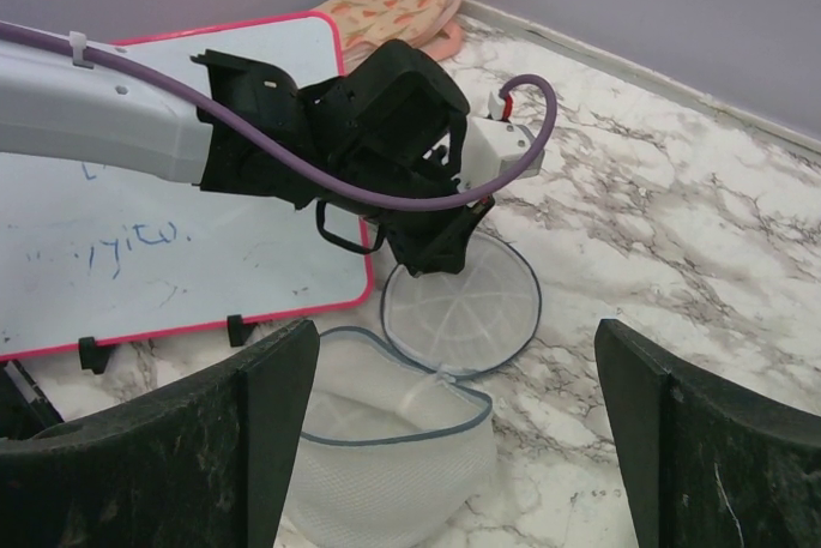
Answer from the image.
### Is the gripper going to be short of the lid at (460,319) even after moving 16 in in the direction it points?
No.

